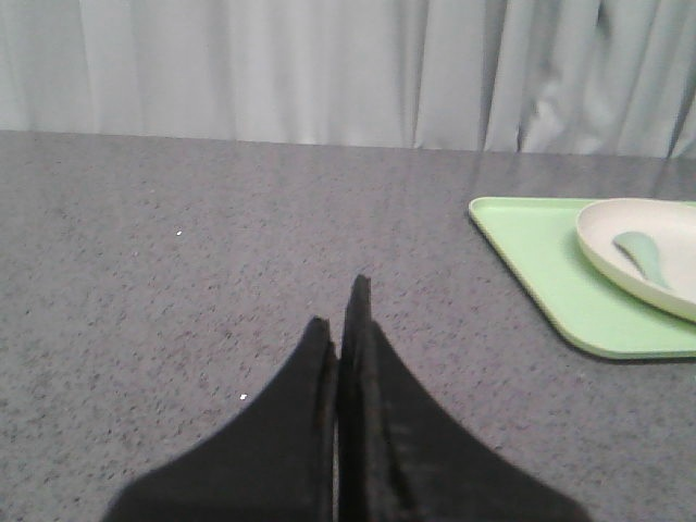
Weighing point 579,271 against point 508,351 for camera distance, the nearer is point 508,351.
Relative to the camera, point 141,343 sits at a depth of 36.7 cm.
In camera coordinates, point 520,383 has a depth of 36.1 cm.
